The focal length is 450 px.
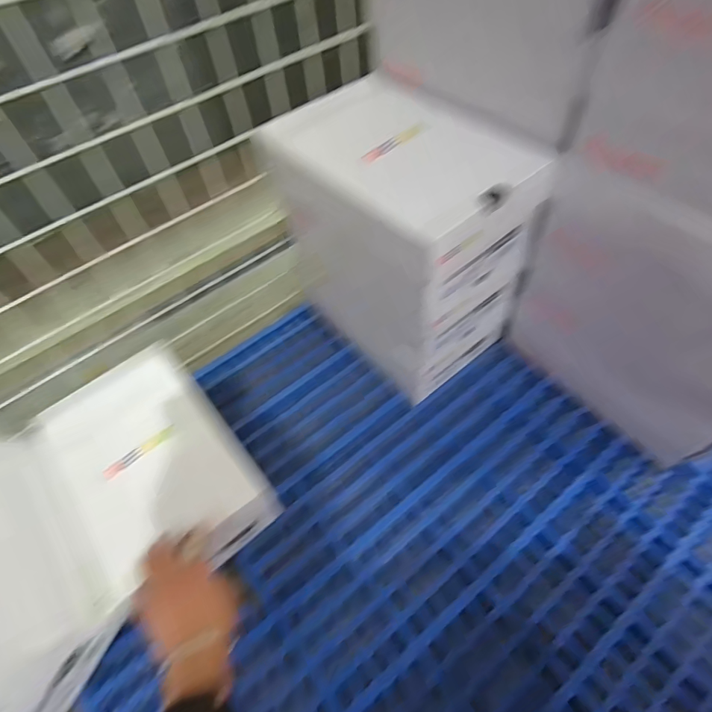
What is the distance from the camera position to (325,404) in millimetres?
732

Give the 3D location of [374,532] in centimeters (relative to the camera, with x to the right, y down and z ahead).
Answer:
(2.5, 24.0, 61.0)

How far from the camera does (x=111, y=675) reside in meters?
0.54

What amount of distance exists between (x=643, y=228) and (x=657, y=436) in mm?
303

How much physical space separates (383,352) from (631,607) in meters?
0.44

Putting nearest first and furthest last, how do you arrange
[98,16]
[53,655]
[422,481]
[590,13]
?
[590,13]
[98,16]
[53,655]
[422,481]

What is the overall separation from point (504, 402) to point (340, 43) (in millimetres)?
563

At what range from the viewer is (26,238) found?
487 mm

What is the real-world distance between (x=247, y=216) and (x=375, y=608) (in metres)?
0.54

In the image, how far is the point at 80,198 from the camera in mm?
493

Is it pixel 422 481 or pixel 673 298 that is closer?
pixel 673 298

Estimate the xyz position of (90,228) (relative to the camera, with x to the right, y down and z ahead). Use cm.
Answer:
(-30.9, -14.9, 52.2)

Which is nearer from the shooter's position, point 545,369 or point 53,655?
point 53,655

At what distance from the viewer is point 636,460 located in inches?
25.15

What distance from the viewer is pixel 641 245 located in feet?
1.50

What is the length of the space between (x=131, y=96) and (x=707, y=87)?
0.52 metres

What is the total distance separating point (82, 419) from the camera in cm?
62.9

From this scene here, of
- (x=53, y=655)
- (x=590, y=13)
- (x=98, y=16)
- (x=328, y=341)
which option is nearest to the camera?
(x=590, y=13)

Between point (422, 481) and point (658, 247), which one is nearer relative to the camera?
point (658, 247)

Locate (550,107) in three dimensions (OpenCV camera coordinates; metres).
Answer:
(0.191, -0.243, 0.439)

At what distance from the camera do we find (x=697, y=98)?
1.153ft

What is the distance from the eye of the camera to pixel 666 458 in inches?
23.54

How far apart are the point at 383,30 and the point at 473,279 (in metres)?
0.35
